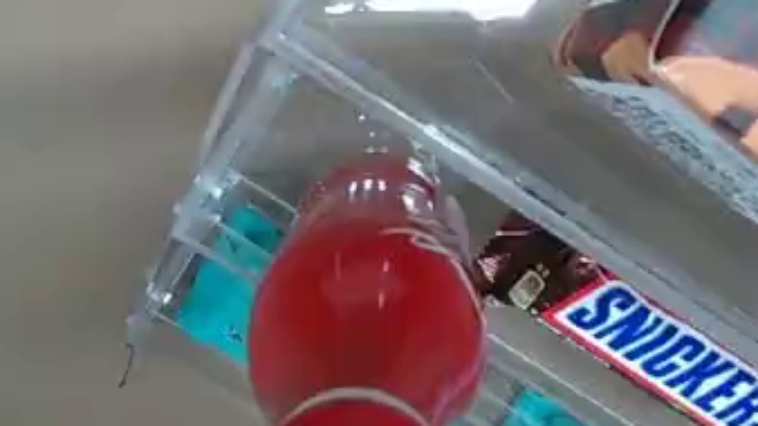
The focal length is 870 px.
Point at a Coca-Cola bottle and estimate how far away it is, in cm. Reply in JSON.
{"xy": [366, 323], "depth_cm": 15.4}
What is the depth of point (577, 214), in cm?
23.4
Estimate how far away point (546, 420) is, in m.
0.363
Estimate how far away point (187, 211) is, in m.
0.290
